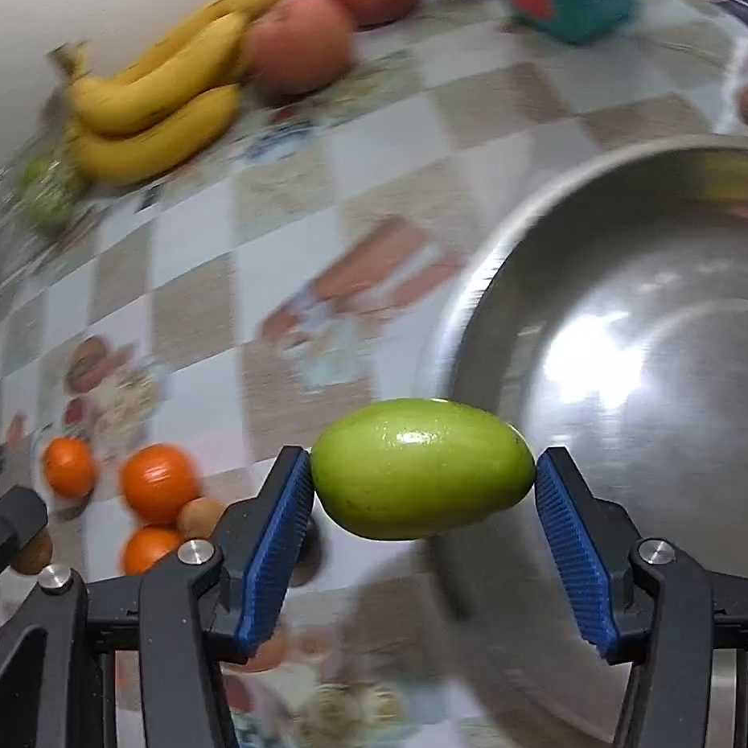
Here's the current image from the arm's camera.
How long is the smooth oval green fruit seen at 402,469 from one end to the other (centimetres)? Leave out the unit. 5.1
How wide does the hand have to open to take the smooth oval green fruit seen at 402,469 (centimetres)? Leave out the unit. 3.3
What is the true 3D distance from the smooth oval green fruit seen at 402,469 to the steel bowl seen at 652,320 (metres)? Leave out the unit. 0.128
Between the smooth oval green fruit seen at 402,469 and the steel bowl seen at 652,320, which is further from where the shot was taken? steel bowl
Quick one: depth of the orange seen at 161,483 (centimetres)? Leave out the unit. 18.6
